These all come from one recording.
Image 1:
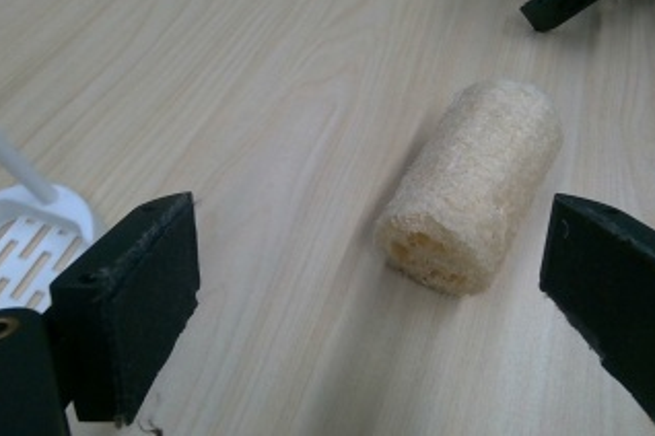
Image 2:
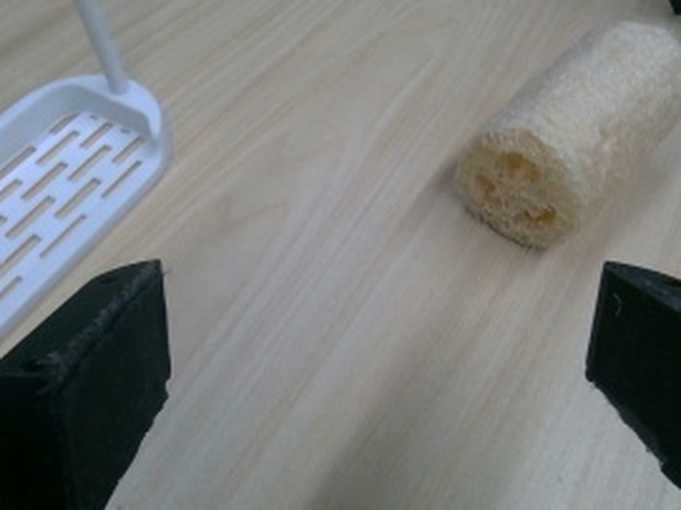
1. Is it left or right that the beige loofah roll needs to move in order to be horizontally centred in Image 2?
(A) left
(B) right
A
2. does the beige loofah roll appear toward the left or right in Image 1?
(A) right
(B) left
A
